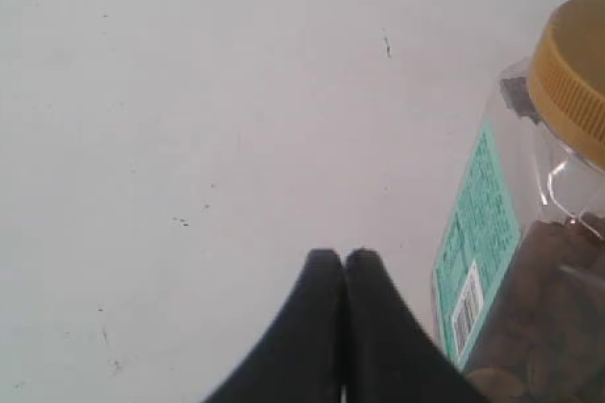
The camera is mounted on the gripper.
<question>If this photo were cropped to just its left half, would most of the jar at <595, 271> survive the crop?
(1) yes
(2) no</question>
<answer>2</answer>
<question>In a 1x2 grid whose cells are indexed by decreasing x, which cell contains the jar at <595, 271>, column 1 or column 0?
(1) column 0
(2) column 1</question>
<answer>1</answer>
